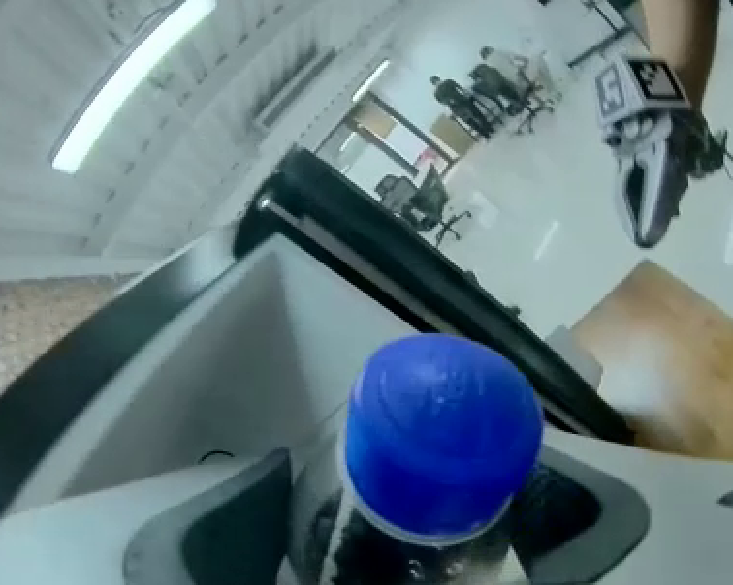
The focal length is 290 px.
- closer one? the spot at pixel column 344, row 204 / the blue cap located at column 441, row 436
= blue cap located at column 441, row 436
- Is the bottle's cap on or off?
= The cap is on the bottle.
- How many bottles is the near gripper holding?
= The near gripper is holding one bottle.
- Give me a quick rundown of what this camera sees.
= A gripper holds a blue-capped bottle in front of a pale bin with a dark rim, with another gripper, a wooden surface, office chairs and people in a bright room beyond.
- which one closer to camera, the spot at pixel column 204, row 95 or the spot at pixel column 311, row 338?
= spot at pixel column 311, row 338
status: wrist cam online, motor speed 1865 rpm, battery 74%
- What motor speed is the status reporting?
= 1865 rpm
